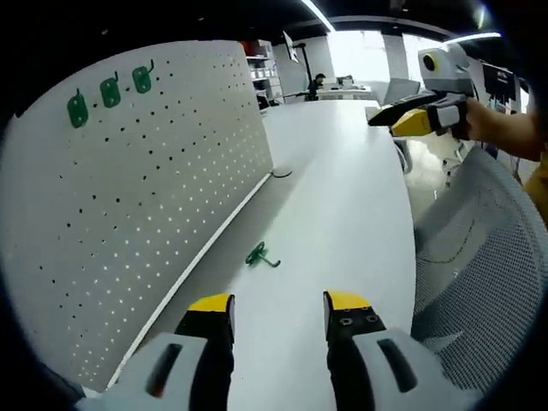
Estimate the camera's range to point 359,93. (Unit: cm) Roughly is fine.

Approximately 247 centimeters.

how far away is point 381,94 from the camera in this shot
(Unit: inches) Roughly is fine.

It's roughly 143 inches from the lens.

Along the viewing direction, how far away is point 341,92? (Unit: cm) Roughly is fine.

Its depth is about 264 centimeters.

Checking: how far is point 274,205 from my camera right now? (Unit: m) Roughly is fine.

I'd estimate 0.38 meters.

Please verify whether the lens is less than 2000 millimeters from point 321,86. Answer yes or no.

No.

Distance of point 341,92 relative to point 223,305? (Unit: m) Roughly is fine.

About 3.56 meters, straight-line.

